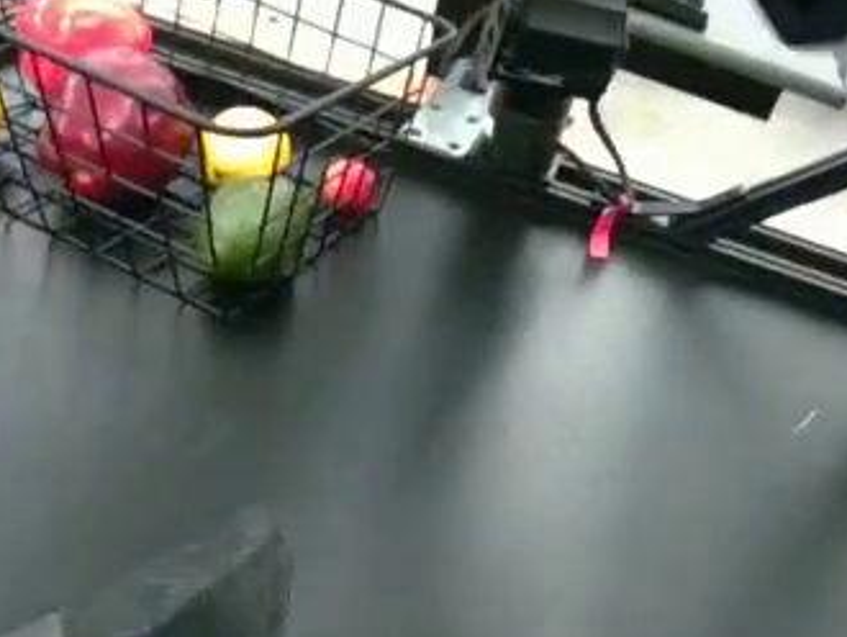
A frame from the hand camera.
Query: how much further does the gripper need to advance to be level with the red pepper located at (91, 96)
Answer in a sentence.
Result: Depth-wise, along the approach, the red pepper located at (91, 96) lies in front of the fingers by 34.7 centimeters.
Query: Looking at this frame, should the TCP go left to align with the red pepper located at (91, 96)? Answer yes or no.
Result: Yes
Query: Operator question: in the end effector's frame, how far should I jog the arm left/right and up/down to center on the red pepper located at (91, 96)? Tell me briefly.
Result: Move the gripper 22.4 centimeters left and 5.6 centimeters up.
